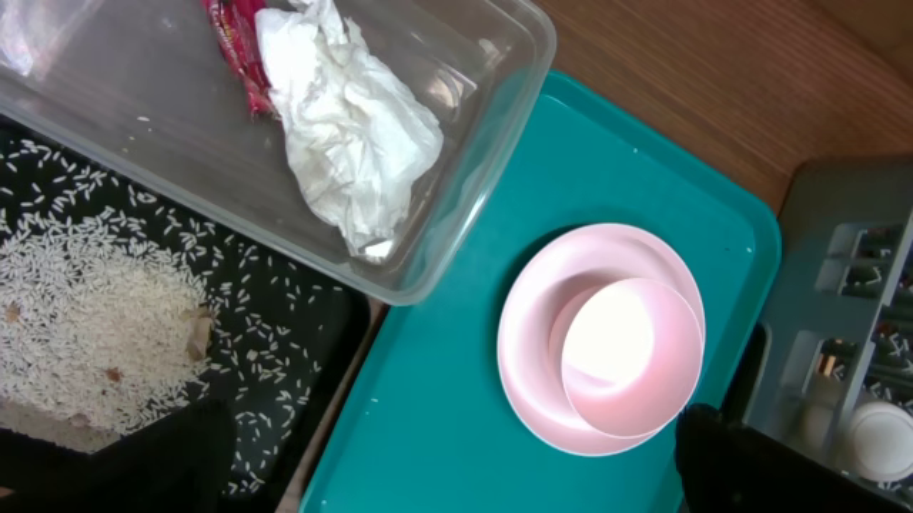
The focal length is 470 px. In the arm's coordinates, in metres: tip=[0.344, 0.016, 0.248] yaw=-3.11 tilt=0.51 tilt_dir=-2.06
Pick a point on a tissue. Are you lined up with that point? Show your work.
Tissue: at (363, 133)
Going straight down, the gripper lands at: (364, 296)
Offset right in the image ≈ -0.005 m
Offset up in the image ≈ 0.110 m
Image right, in the arm's axes = (cos(yaw), sin(yaw)) = (cos(-3.11), sin(-3.11)) = (-1.000, -0.032)
Image up, in the arm's axes = (-sin(yaw), cos(yaw)) = (0.032, -1.000)
Move = offset right · image right + offset up · image up = -0.005 · (-1.000, -0.032) + 0.110 · (0.032, -1.000) = (0.009, -0.110) m
New position = tip + move = (0.344, 0.016) + (0.009, -0.110) = (0.353, -0.094) m
Length of the move = √(0.009² + (-0.110)²) = 0.110 m
Lined up (within 0.02 m)? 0.110 ≥ 0.02, so no
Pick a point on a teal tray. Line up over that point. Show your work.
Teal tray: at (432, 449)
Going straight down, the gripper lands at: (364, 296)
Offset right in the image ≈ 0.053 m
Offset up in the image ≈ -0.121 m
Image right, in the arm's axes = (cos(yaw), sin(yaw)) = (cos(-3.11), sin(-3.11)) = (-1.000, -0.032)
Image up, in the arm's axes = (-sin(yaw), cos(yaw)) = (0.032, -1.000)
Move = offset right · image right + offset up · image up = 0.053 · (-1.000, -0.032) + (-0.121) · (0.032, -1.000) = (-0.057, 0.119) m
New position = tip + move = (0.344, 0.016) + (-0.057, 0.119) = (0.287, 0.135) m
Length of the move = √((-0.057)² + 0.119²) = 0.132 m
Lined up to begin with (within 0.02 m)? 0.132 ≥ 0.02, so no
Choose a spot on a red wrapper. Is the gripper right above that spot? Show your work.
Red wrapper: at (236, 36)
Going straight down, the gripper lands at: (364, 296)
Offset right in the image ≈ -0.080 m
Offset up in the image ≈ 0.161 m
Image right, in the arm's axes = (cos(yaw), sin(yaw)) = (cos(-3.11), sin(-3.11)) = (-1.000, -0.032)
Image up, in the arm's axes = (-sin(yaw), cos(yaw)) = (0.032, -1.000)
Move = offset right · image right + offset up · image up = -0.080 · (-1.000, -0.032) + 0.161 · (0.032, -1.000) = (0.085, -0.158) m
New position = tip + move = (0.344, 0.016) + (0.085, -0.158) = (0.429, -0.142) m
Length of the move = √(0.085² + (-0.158)²) = 0.179 m
Lined up (within 0.02 m)? 0.179 ≥ 0.02, so no
